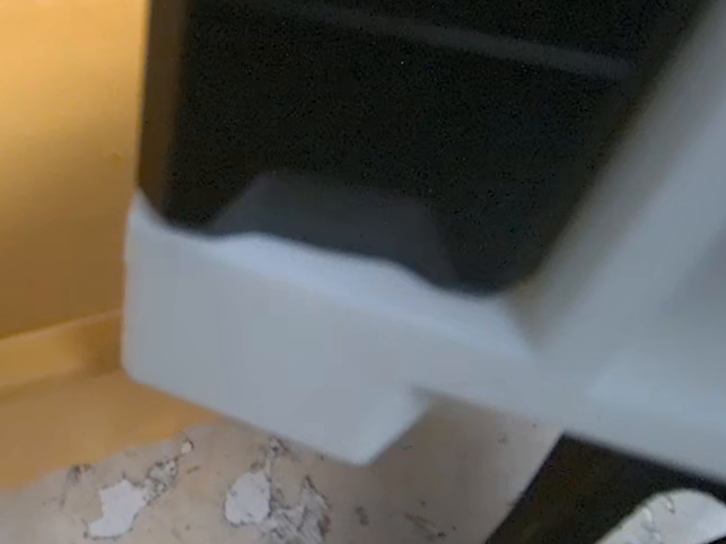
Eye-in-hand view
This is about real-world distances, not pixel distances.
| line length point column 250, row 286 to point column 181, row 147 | 1.2 cm. |
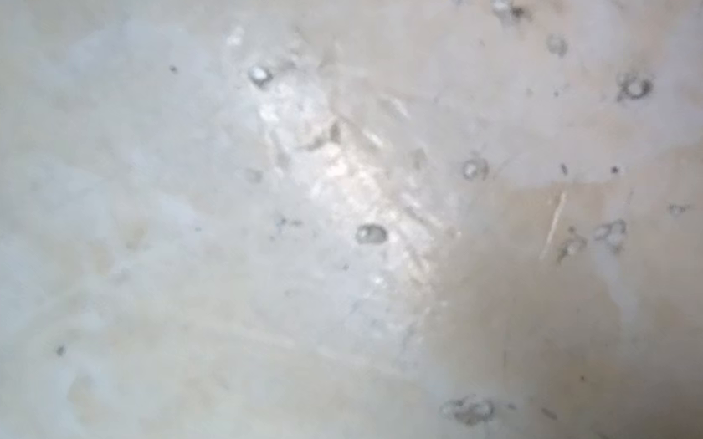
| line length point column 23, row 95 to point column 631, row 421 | 10.1 cm. |
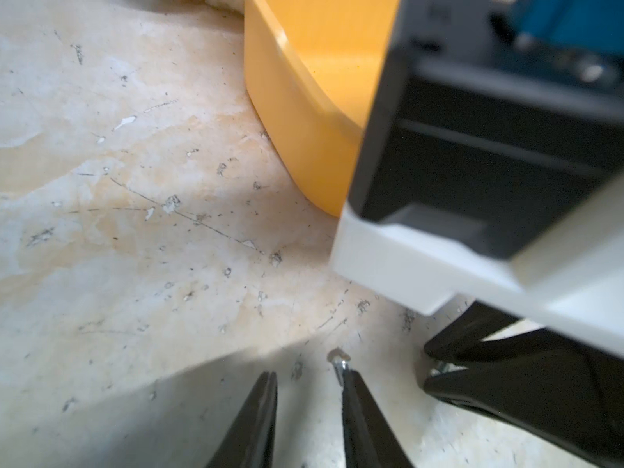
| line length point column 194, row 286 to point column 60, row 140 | 9.7 cm. |
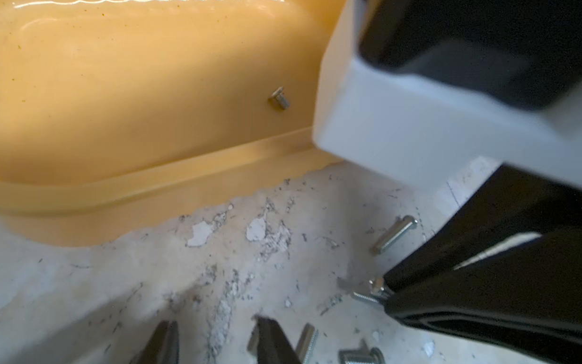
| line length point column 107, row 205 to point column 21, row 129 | 9.7 cm. |
